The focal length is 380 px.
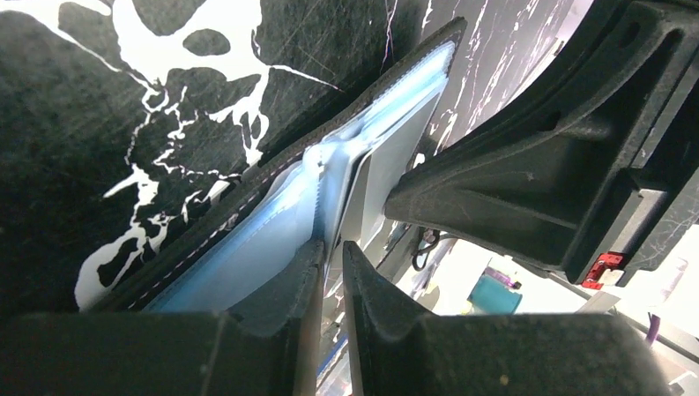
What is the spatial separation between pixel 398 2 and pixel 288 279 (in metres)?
0.085

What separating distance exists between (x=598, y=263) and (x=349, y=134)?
0.110 metres

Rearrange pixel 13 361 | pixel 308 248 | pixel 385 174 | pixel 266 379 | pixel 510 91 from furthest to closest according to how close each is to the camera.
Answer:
pixel 510 91, pixel 385 174, pixel 308 248, pixel 266 379, pixel 13 361

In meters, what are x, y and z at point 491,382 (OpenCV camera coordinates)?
(0.011, 0.015, 0.030)

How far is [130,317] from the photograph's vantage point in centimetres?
3.3

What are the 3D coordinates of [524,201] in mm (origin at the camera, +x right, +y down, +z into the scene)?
(73, 1, 161)

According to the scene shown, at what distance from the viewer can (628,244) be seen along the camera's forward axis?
143 mm

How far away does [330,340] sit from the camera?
321 millimetres

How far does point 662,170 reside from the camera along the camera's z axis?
13.4 centimetres

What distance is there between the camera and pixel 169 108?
0.211 feet

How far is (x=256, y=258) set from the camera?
0.114m

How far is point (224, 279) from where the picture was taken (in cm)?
10.4

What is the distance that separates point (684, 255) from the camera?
33.7 centimetres

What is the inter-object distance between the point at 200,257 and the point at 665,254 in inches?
6.29

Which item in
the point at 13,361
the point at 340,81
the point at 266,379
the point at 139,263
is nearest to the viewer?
the point at 13,361

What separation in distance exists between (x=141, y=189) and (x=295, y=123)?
0.044m

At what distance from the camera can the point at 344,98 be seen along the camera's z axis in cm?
11.5

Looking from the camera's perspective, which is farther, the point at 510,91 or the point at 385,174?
the point at 510,91

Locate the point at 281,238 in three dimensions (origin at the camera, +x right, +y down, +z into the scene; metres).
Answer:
(-0.022, 0.013, 0.122)

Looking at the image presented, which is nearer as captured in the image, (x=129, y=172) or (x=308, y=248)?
(x=129, y=172)

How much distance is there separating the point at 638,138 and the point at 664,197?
22 millimetres

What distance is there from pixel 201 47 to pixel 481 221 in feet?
0.476

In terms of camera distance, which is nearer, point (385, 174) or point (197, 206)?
point (197, 206)
